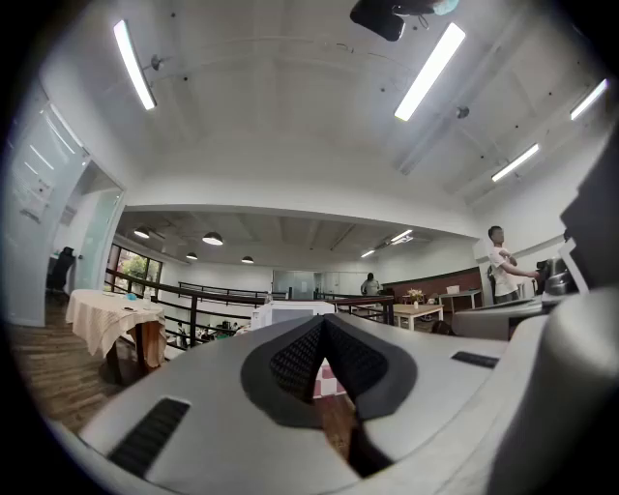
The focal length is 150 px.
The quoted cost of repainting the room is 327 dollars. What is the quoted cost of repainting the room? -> The quoted cost of repainting the room is 327 dollars.
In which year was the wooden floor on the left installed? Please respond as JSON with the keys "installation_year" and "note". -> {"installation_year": null, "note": "The installation year cannot be determined from the photo."}
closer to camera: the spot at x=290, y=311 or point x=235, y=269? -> The spot at x=290, y=311.
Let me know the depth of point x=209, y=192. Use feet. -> 5.8 ft.
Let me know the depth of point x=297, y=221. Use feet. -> 13.6 ft.
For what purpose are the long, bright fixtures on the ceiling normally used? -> Lighting the room
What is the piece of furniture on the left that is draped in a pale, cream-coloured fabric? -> It is a table covered with a cloth.
